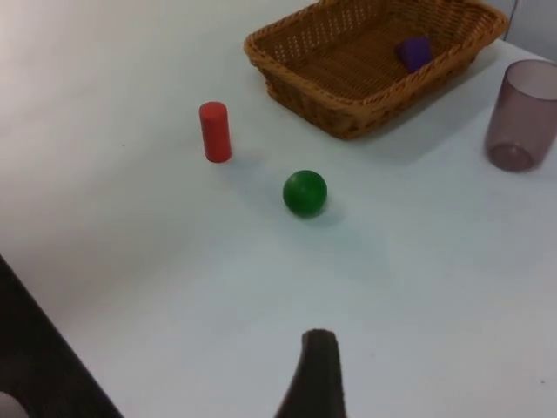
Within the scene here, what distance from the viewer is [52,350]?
1.520 ft

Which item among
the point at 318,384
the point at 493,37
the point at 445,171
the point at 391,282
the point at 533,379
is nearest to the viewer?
the point at 318,384

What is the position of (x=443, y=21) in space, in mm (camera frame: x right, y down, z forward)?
(225, -276, 728)

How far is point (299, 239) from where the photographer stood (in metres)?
0.507

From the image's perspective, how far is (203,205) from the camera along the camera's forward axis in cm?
53.7

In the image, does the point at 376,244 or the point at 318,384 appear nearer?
the point at 318,384

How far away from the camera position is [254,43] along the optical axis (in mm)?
638

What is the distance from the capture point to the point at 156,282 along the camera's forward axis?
47.5cm

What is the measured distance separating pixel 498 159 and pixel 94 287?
42.5 cm

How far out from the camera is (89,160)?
0.583 m

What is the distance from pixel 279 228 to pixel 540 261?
241mm

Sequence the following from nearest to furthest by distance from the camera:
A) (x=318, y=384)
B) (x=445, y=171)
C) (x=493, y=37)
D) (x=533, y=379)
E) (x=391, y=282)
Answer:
(x=318, y=384)
(x=533, y=379)
(x=391, y=282)
(x=445, y=171)
(x=493, y=37)

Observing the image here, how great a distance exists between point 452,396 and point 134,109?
1.547 feet

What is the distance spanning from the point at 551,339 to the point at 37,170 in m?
0.521

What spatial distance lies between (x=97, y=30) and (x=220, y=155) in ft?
1.113

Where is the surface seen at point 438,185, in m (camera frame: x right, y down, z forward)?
(0.167, -0.041, 0.554)

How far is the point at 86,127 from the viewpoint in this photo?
620mm

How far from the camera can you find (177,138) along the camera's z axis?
1.993ft

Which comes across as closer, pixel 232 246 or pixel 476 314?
pixel 476 314

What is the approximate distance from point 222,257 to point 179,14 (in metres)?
0.464

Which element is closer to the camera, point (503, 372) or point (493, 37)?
point (503, 372)

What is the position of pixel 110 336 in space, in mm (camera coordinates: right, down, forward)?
(-137, 93, 440)

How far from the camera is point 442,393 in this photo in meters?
0.407
